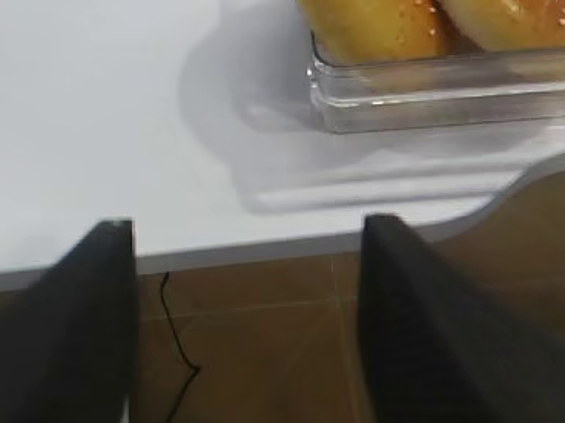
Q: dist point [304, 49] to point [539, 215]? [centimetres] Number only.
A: 94.6
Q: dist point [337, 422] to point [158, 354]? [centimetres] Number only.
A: 26.5
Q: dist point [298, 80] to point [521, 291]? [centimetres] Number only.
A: 89.2
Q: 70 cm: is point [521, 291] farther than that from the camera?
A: yes
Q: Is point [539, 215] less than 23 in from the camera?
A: no
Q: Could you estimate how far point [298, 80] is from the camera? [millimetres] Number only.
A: 326
